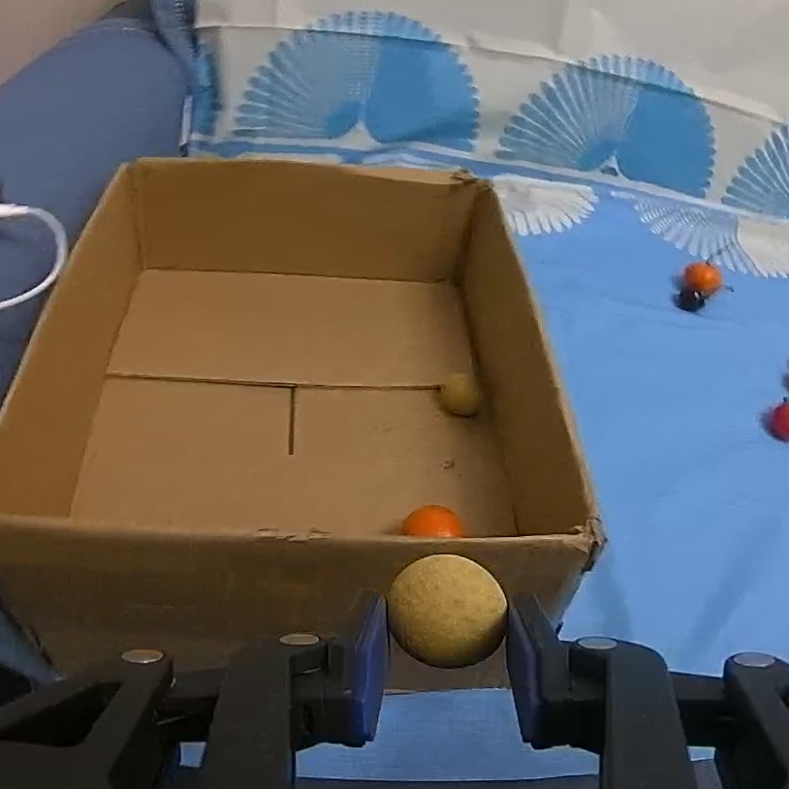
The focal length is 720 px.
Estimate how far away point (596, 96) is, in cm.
75.5
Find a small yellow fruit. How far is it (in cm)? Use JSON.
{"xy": [457, 394], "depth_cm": 48.3}
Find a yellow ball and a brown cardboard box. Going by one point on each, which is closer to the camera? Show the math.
Yellow ball: pixel (446, 599), depth ~ 14.0 cm
Brown cardboard box: pixel (219, 437), depth ~ 45.1 cm
Comparison: 14.0 < 45.1
Answer: yellow ball
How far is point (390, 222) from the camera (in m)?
0.552
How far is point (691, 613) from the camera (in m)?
0.436
